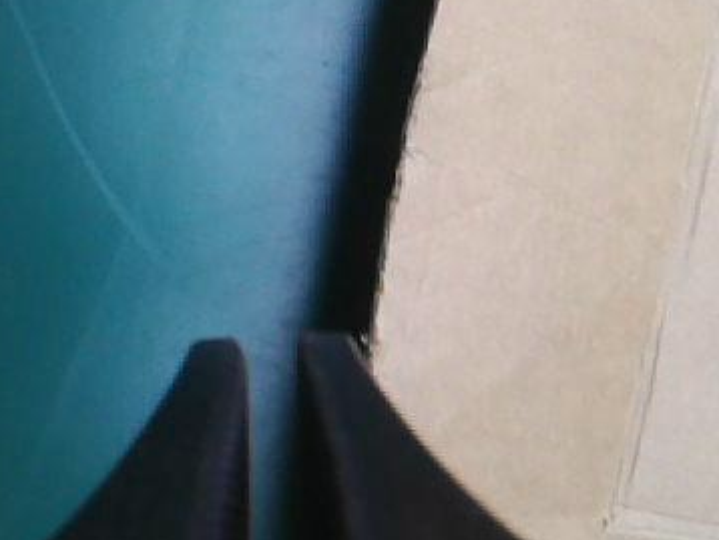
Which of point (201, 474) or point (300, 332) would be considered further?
point (300, 332)

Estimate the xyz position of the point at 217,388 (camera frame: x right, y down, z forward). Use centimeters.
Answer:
(-1.4, 1.2, 10.2)

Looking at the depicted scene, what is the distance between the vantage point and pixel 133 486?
0.085m

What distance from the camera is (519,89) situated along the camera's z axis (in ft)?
0.905

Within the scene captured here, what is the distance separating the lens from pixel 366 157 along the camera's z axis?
0.268 m

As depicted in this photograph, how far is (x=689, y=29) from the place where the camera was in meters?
0.286

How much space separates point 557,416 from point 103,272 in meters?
0.133

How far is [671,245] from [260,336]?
0.121 m

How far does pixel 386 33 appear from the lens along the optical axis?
0.264 m

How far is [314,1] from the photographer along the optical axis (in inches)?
10.16

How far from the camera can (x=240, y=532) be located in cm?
10.6

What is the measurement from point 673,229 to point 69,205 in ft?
0.555

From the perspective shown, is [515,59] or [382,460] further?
[515,59]

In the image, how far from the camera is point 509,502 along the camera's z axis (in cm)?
29.4

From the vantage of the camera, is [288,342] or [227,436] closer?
[227,436]

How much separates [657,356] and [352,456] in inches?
8.88

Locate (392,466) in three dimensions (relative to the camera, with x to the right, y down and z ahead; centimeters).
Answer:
(0.3, 1.7, 8.9)

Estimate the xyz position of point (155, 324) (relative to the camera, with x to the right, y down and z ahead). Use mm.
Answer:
(-53, 14, 260)

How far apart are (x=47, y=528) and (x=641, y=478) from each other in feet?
0.544

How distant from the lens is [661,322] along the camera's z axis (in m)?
0.298
